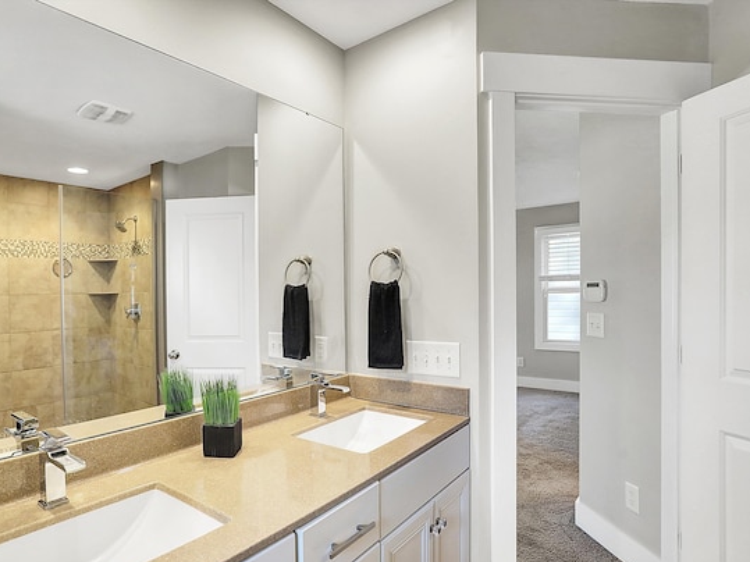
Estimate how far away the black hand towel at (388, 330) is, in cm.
190.3
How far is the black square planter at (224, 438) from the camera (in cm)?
133.3
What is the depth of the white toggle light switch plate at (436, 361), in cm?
182.8
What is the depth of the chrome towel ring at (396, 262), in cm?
192.8
